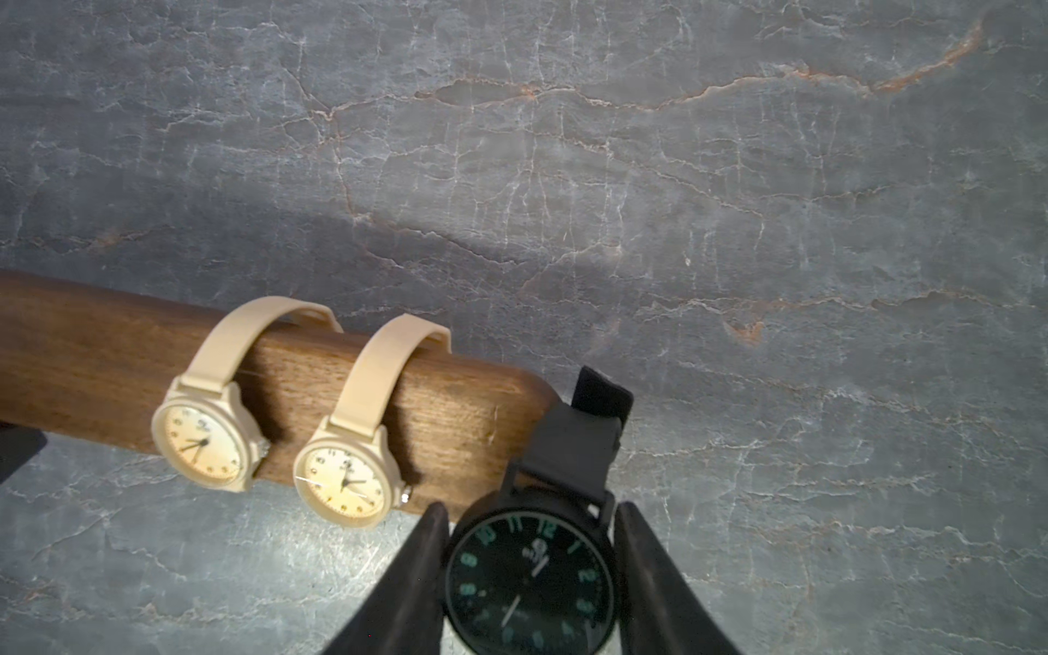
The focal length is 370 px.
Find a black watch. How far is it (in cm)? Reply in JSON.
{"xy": [529, 558], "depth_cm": 7.5}
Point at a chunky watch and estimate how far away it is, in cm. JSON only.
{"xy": [347, 471], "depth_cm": 10.9}
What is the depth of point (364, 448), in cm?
10.8
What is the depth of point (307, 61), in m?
0.231
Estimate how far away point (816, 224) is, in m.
0.203
